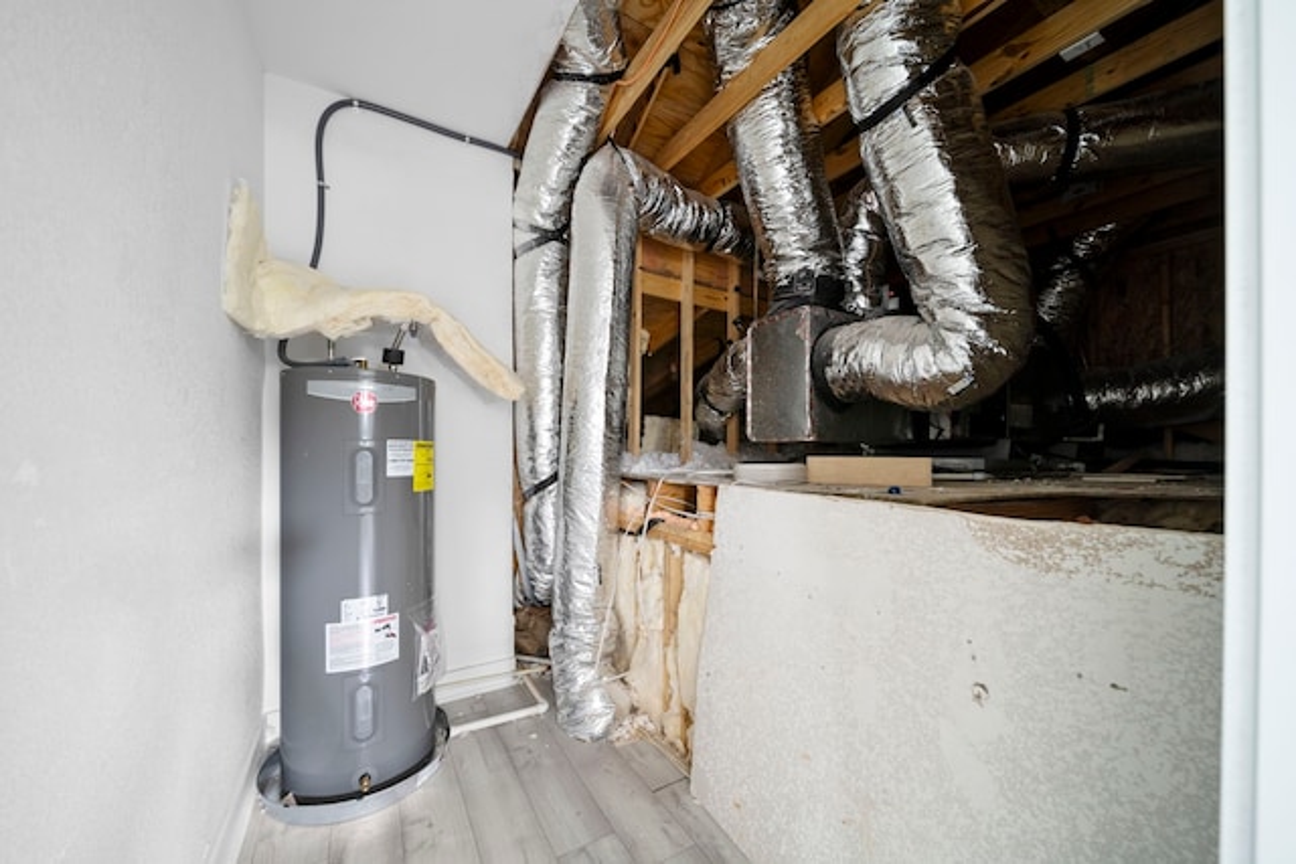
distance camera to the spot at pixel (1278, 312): 2.2 feet
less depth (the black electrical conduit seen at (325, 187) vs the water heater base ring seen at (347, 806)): The water heater base ring
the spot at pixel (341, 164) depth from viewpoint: 7.2 feet
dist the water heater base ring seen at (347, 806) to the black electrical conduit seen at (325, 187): 7.3 feet
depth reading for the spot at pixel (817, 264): 7.6 feet
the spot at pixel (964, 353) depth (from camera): 6.0 feet
